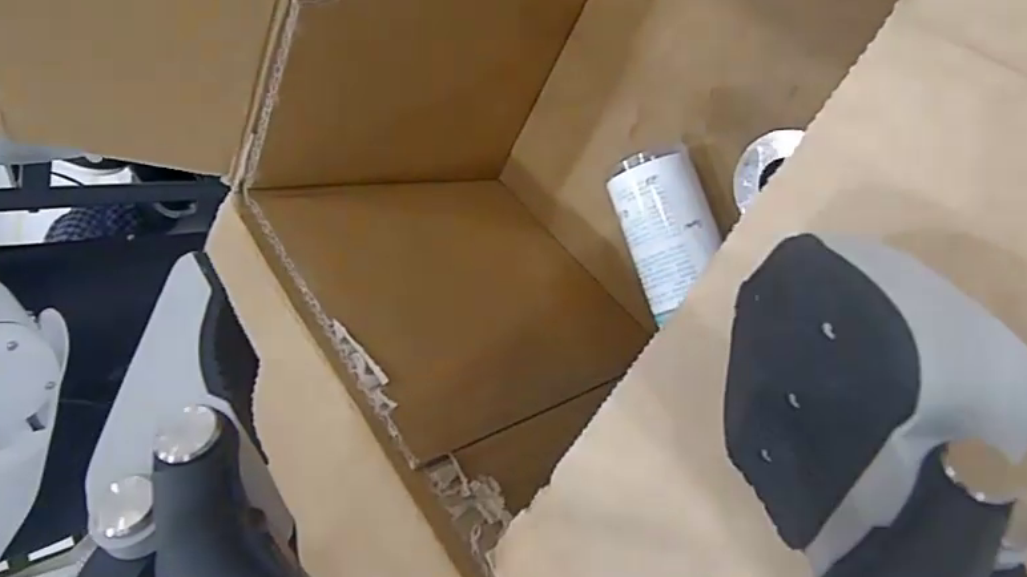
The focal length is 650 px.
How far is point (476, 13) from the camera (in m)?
0.29
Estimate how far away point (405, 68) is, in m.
0.29
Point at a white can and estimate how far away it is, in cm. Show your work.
Pixel: (663, 246)
Opposite edges: (626, 248), (712, 216)
Apparent span = √((712 - 626)² + (248 - 216)²) = 92 px
True span ≈ 3.9 cm
Depth = focal length · true span / apparent span = 650 · 3.9 / 92 = 27.6 cm
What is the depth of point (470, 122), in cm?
34.0
